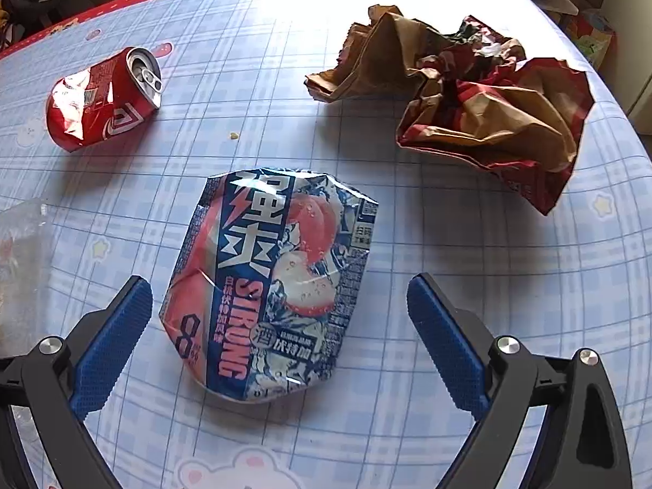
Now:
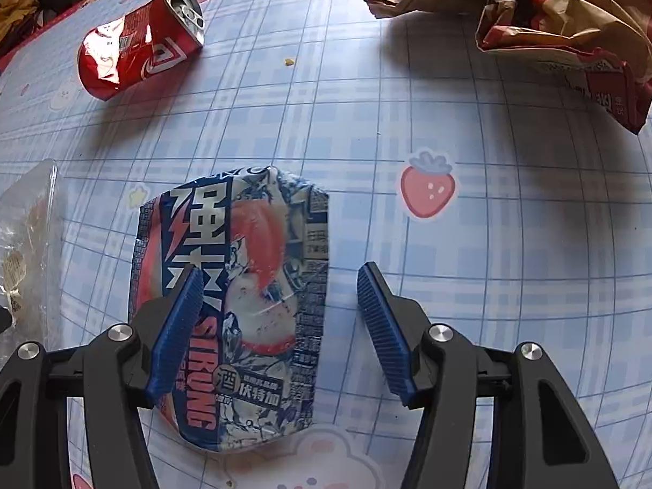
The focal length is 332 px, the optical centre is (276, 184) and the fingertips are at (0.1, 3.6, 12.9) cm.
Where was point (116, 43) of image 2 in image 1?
[81, 97]
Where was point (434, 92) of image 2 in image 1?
[357, 175]
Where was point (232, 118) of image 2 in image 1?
[182, 186]
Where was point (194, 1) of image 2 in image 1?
[154, 63]
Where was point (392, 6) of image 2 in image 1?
[327, 94]
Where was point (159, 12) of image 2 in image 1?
[121, 76]
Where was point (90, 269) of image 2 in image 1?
[59, 308]
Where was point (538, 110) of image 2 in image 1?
[452, 192]
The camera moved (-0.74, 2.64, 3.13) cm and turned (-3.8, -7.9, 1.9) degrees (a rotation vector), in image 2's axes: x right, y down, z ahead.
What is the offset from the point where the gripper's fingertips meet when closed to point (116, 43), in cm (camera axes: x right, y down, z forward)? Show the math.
In image 1: (81, 97)
Lens distortion: too large to triangulate
Depth by eye ≈ 21.9 cm
Right of the camera ≈ -12.4 cm
Down from the camera ≈ -10.9 cm
From the fingertips = (right, down, depth) - fingertips = (-12.4, -10.9, 21.9) - (0.1, 3.6, 12.9) = (-12.5, -14.5, 9.0) cm
Between the fingers? no
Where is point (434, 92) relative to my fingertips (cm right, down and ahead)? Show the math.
In image 1: (357, 175)
Lens distortion: too large to triangulate
Depth by eye ≈ 14.8 cm
Right of the camera ≈ 7.9 cm
Down from the camera ≈ -4.6 cm
From the fingertips = (right, down, depth) - fingertips = (7.9, -4.6, 14.8) - (0.1, 3.6, 12.9) = (7.8, -8.2, 1.9) cm
Between the fingers? no
